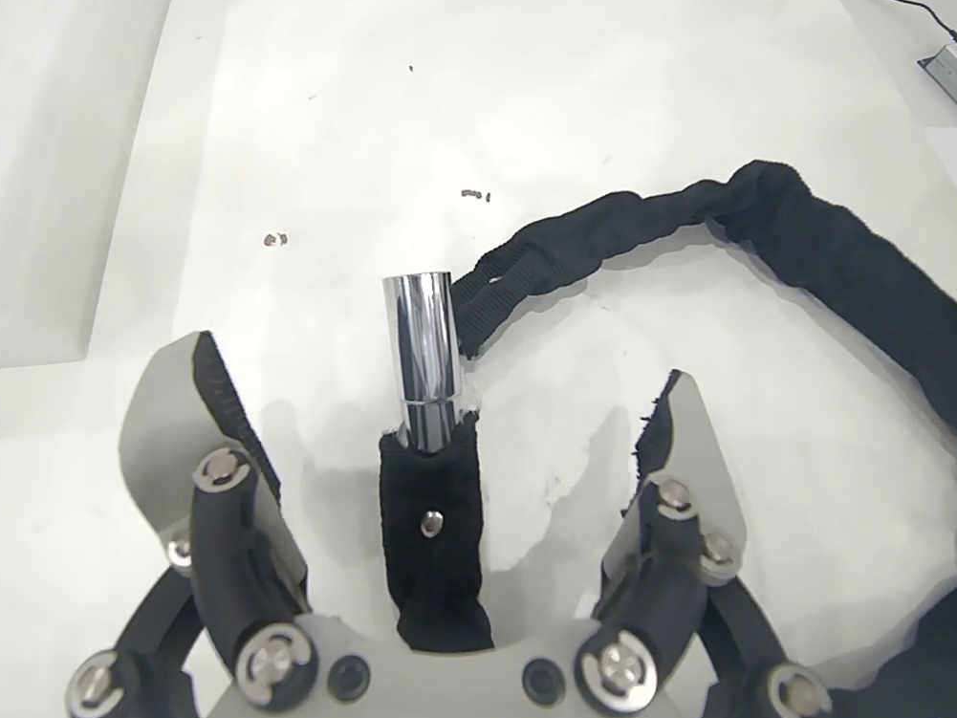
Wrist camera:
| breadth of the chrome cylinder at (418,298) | 0.7 in |
